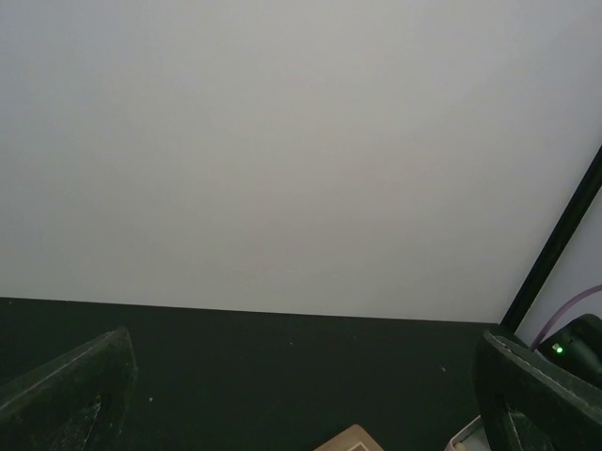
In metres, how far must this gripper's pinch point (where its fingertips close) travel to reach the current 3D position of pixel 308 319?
0.65

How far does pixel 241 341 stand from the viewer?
61.7cm

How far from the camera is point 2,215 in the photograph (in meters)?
0.54

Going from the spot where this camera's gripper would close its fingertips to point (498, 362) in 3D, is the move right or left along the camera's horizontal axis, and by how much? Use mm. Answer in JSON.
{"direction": "right", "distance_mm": 44}

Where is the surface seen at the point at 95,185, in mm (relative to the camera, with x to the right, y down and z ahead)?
(-313, -65, 556)

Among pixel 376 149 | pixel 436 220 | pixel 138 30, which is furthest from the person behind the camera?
pixel 436 220

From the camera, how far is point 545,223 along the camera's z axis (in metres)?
0.86

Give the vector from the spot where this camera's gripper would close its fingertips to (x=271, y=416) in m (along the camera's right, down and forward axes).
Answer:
(-0.043, 0.221, 0.400)

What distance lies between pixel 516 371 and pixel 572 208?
3.166ft

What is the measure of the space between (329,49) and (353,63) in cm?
4.5

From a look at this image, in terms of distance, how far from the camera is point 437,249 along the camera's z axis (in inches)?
31.53

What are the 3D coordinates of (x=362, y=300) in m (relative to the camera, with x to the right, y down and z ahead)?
(0.131, 0.156, 0.805)

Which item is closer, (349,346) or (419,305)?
(349,346)

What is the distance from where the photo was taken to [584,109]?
2.415 ft

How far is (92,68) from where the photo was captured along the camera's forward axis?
0.49 meters

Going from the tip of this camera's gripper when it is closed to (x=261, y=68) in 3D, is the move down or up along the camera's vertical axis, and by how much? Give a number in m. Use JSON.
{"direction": "up", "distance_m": 0.270}

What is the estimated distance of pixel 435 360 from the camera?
713 mm

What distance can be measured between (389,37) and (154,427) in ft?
2.09

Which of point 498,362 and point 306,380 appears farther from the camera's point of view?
point 306,380

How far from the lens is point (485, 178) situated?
75.0cm

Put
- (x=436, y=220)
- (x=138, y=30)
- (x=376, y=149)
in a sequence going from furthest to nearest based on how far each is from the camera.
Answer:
(x=436, y=220) → (x=376, y=149) → (x=138, y=30)

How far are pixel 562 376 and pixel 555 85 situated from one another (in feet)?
2.67

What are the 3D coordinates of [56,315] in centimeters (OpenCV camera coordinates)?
(-37.9, 13.4, 56.4)

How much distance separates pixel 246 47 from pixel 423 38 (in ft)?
0.94

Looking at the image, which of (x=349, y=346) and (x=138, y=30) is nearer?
(x=138, y=30)

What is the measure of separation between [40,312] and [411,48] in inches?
28.10

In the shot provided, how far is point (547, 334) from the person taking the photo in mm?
893
